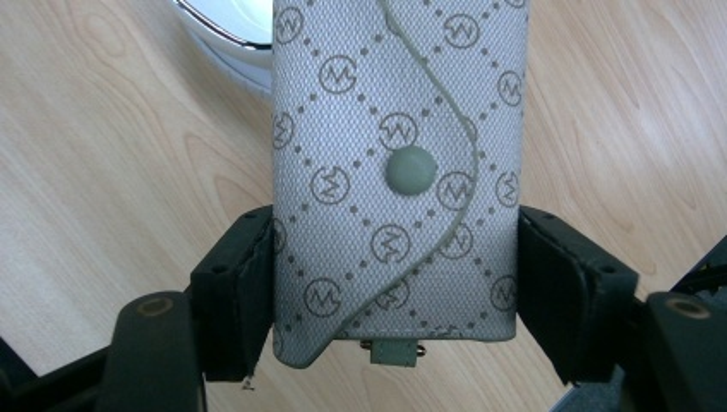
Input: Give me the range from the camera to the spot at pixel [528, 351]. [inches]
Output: 10.4 inches
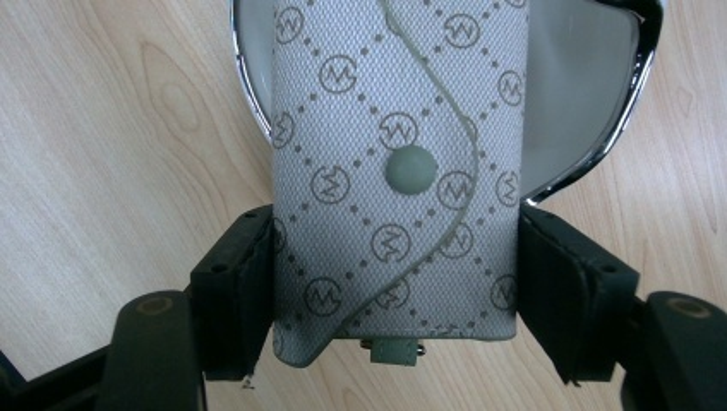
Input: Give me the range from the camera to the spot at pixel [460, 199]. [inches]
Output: 3.1 inches
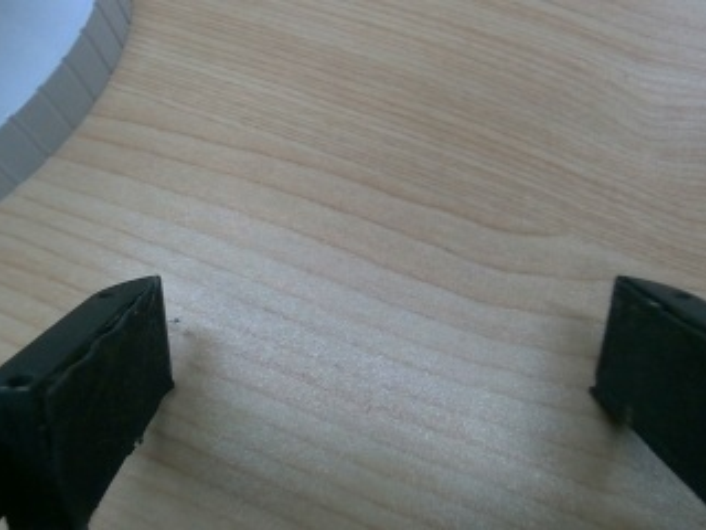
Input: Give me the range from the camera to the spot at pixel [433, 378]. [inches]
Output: 3.9 inches
